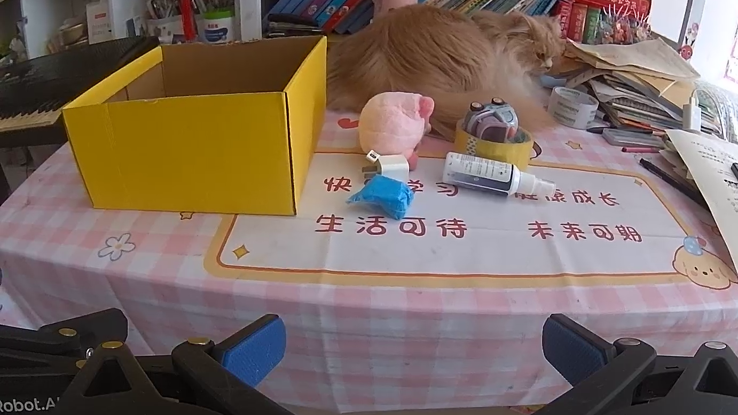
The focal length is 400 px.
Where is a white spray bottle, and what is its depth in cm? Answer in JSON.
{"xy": [486, 175], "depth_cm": 39.0}
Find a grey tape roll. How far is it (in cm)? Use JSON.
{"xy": [572, 106], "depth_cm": 57.5}
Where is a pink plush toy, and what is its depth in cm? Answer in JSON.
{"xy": [393, 124], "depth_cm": 39.0}
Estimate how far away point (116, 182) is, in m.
0.307
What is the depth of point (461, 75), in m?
0.524
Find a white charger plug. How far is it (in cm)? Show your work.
Position in the image: (389, 167)
Edge pixels: (369, 161), (409, 169)
Span in the image = sqrt((409 - 369)^2 + (169 - 161)^2) = 41 px
Real span ≈ 4.1 cm
Distance = focal length * real span / span in the image = 400 * 4.1 / 41 = 40.0 cm
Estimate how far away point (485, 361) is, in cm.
32.0
